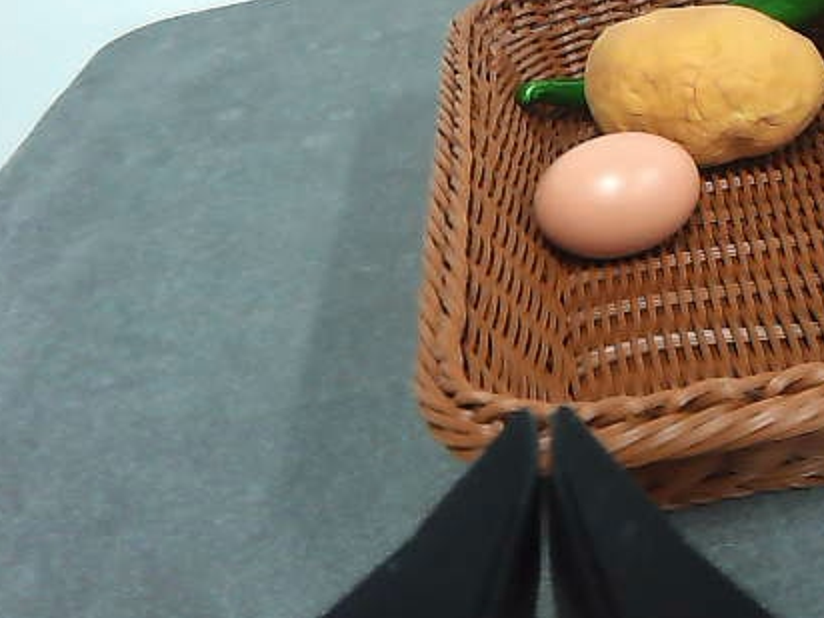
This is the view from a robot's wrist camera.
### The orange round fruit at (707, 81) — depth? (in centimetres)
Somewhere near 33.1 cm.

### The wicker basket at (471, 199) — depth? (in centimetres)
Somewhere near 28.8 cm.

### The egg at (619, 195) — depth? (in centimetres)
Somewhere near 30.8 cm.

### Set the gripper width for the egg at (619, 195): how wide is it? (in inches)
1.7 in, roughly.

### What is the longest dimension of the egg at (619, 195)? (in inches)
It measures roughly 2.4 in.

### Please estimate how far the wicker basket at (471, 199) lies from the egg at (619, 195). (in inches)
Around 2.1 in.

